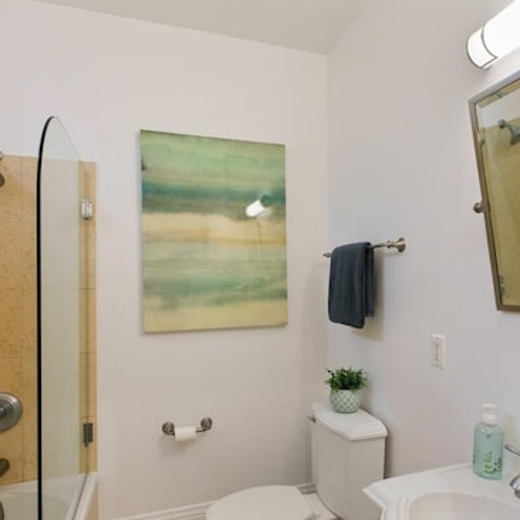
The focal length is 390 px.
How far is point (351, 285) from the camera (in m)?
1.661
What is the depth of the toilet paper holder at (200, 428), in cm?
189.6
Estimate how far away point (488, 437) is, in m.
1.037
